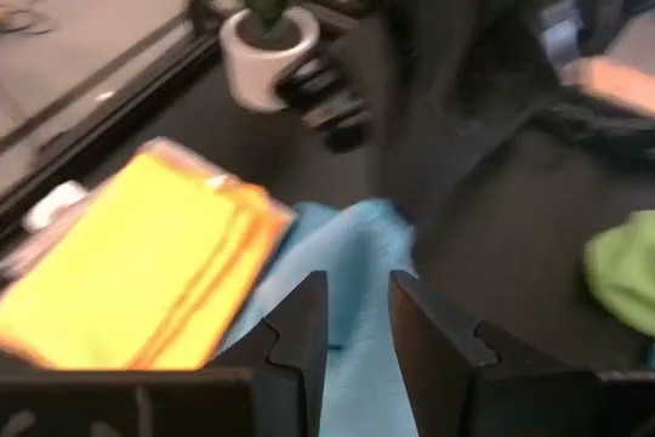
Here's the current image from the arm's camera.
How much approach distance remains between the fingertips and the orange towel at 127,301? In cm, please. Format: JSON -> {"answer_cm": 17.3}
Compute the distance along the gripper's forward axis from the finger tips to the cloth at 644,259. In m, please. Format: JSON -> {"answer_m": 0.205}
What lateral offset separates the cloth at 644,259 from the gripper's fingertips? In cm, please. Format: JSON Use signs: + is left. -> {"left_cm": -26.4}
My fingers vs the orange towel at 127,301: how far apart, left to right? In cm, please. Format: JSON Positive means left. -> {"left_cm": 16.6}
